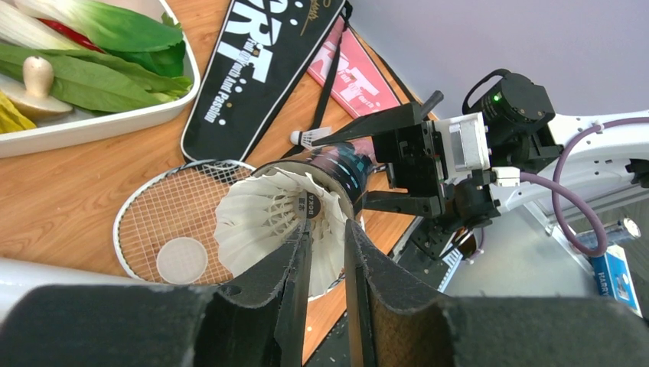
Query: Pixel (x=502, y=24) is how far from the camera? Measure in centimeters.
Result: Pixel (x=502, y=24) sits about 70.2 cm away.
Query: Tell me if pixel (x=49, y=242) is nearer to the camera than 70 cm.
Result: Yes
Query: Camera-to-pixel (x=428, y=80) range? Measure in centimeters.
Result: It's roughly 88.1 cm from the lens.
Query: What's the distance to pixel (x=139, y=116) from the camera position? Measure in centimeters.
Result: The camera is 46.0 cm from pixel (x=139, y=116).
Query: Please identify which of pixel (x=395, y=287) and pixel (x=207, y=151) is nearest the camera.
Result: Pixel (x=395, y=287), by the look of it.
Query: Could you tell me how far apart pixel (x=502, y=24) and pixel (x=395, y=287) really are? Measure in centimeters.
Result: Roughly 80.9 cm.
